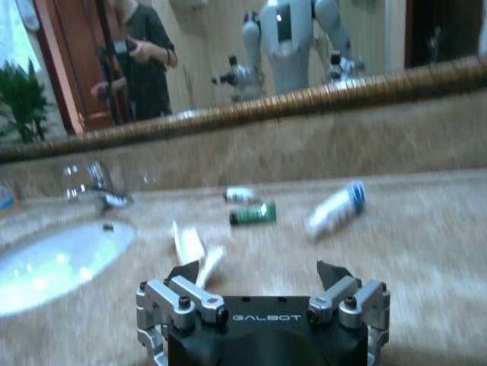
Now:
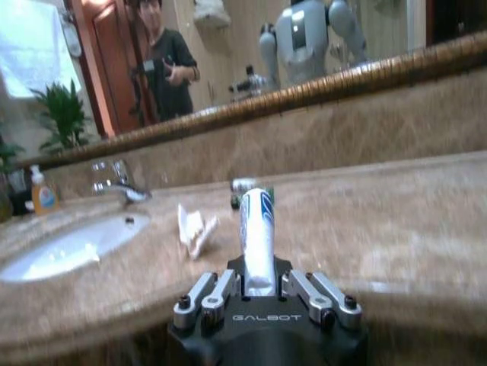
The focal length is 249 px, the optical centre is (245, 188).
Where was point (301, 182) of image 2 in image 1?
[300, 194]
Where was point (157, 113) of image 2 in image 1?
[130, 100]
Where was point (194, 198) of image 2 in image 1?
[183, 207]
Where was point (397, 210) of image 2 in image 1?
[409, 237]
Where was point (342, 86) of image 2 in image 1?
[345, 98]
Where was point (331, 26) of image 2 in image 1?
[317, 20]
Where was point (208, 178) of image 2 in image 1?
[197, 183]
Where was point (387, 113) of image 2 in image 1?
[389, 127]
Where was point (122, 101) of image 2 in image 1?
[89, 83]
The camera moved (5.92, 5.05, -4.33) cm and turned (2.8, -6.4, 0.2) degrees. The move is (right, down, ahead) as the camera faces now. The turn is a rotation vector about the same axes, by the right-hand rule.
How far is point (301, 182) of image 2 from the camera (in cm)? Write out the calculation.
Match in image 1: (300, 194)
Lens distortion: small
Without the rotation = (300, 194) rotated by (-2.8, 6.4, -0.2) degrees = (330, 206)
Disparity in x = 330 - 301 = 29 px
Pixels from centre = 330 - 245 = 85 px
Depth = (focal length * move right - pixels from centre * move ahead) / disparity = (249 * 5.92 - 85 * (-4.33)) / 29 = (1474.08 - (-368.05)) / 29 = 1842.13 / 29 = 63.5 cm
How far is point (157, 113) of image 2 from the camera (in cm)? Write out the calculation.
Match in image 1: (130, 100)
Lens distortion: small, but non-square pixels can throw off triangulation
Depth by eye ≈ 179.4 cm
